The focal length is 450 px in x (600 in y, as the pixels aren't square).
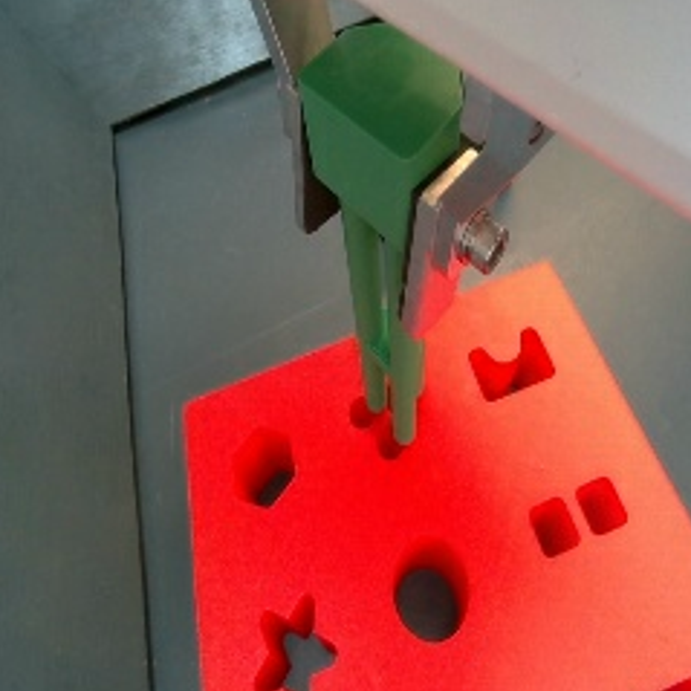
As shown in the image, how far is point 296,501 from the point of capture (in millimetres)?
231

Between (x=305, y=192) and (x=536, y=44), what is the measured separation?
0.09 metres

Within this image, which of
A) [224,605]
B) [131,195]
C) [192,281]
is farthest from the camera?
[131,195]

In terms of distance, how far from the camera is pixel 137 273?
37.7cm

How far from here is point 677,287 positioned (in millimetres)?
320

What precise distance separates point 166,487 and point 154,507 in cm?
1.2

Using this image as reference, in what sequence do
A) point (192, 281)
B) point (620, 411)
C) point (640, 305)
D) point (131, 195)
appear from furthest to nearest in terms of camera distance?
point (131, 195) → point (192, 281) → point (640, 305) → point (620, 411)

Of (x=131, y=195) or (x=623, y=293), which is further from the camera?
(x=131, y=195)

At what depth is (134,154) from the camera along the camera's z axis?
0.44 meters

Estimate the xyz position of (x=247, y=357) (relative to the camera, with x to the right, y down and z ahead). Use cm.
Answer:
(-7.2, 0.6, 33.1)

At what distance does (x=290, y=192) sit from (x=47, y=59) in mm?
268

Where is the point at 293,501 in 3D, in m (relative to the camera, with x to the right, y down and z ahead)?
(-0.027, 0.060, 0.231)

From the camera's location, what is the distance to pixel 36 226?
332 millimetres

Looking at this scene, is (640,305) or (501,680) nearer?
(501,680)

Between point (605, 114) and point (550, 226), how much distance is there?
0.32 m

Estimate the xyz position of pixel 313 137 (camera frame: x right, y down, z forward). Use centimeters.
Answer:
(-0.9, -4.6, 13.2)

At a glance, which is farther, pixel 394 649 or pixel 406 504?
pixel 406 504

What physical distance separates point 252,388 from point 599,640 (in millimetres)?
192

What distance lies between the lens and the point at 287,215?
38.8 cm

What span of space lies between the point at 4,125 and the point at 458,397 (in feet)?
1.26

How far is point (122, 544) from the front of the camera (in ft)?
0.87

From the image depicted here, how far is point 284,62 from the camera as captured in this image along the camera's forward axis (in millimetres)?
128

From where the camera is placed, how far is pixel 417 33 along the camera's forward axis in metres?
0.08
